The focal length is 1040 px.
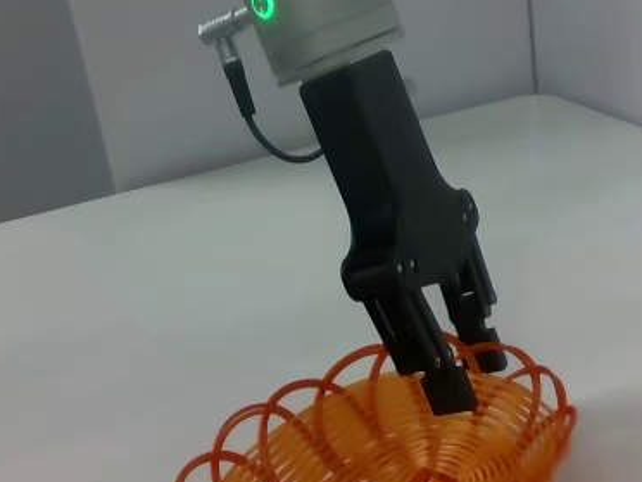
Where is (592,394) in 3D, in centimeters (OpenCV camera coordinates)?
(12.6, 7.1, 49.5)

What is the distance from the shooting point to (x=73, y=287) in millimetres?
705

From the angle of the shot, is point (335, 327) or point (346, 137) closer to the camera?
point (346, 137)

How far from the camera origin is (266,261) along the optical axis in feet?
2.28

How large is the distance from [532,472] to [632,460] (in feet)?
0.19

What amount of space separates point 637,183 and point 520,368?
0.955ft

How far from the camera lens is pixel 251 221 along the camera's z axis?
30.22 inches

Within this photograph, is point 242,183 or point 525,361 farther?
point 242,183

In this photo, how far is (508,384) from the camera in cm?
46.3

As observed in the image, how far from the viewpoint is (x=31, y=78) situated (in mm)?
1020

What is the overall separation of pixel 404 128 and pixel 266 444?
156 mm

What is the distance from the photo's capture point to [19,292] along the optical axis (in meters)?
0.71

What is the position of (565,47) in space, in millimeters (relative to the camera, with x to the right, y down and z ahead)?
(213, -169, 908)

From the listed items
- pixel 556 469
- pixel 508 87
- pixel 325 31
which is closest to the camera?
pixel 325 31

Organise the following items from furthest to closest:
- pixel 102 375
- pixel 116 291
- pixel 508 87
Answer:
pixel 508 87
pixel 116 291
pixel 102 375

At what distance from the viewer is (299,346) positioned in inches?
22.85

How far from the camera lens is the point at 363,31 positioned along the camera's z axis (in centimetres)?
36.5

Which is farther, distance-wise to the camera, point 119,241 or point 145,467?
point 119,241

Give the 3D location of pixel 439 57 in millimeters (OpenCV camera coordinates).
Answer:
(106, -164, 930)

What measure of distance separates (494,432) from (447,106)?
0.54 meters

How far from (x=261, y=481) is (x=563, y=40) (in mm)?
589

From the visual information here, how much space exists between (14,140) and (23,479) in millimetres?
593

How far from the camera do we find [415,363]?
401 mm
